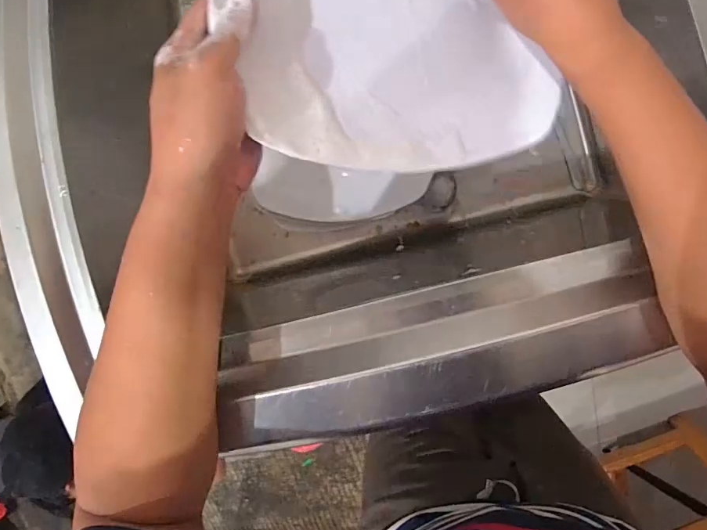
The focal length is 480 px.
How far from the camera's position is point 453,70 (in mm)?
291

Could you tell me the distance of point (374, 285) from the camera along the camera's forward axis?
0.553m

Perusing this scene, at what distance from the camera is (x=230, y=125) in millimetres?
239

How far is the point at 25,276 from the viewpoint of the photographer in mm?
326

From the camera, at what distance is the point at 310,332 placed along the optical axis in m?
0.326

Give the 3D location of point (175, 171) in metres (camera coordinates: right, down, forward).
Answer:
(-0.094, -0.048, 0.237)

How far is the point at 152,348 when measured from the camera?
0.813ft

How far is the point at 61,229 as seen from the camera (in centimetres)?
33.7

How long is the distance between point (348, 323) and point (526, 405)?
0.505m

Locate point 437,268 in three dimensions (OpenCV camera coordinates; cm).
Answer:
(9.6, 0.4, 54.9)

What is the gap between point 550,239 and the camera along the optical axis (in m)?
0.549

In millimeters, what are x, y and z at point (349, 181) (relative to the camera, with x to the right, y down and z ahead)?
(-5, -98, 564)

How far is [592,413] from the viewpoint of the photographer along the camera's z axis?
1295 millimetres

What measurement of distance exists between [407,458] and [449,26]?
52.9 cm
